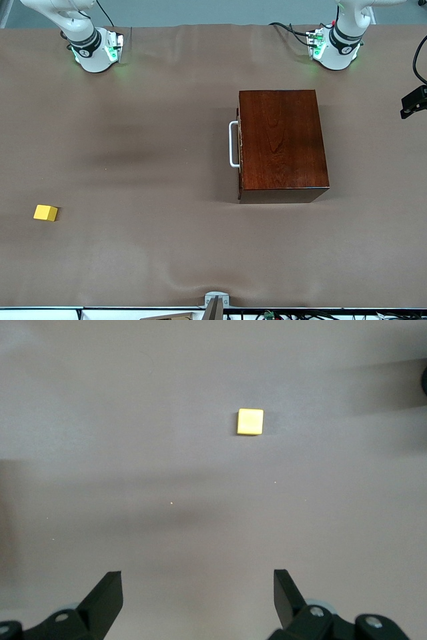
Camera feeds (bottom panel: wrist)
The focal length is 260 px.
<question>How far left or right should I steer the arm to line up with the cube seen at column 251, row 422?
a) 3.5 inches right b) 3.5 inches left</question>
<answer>a) 3.5 inches right</answer>
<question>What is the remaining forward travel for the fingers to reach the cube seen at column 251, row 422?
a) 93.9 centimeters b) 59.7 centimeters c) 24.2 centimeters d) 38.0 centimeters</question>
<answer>d) 38.0 centimeters</answer>
